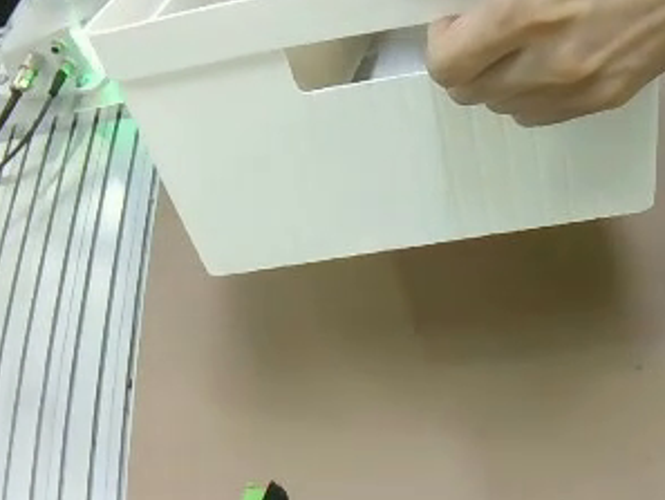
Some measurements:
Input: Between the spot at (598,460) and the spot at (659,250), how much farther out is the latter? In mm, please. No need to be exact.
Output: 76
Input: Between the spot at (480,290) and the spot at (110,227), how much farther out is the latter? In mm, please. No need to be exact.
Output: 293
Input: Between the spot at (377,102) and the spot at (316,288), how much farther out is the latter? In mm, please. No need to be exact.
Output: 194
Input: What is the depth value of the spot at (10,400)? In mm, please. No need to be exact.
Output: 743
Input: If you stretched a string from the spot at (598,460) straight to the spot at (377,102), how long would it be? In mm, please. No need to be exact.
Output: 257
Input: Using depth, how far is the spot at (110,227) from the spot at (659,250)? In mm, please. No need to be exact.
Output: 561
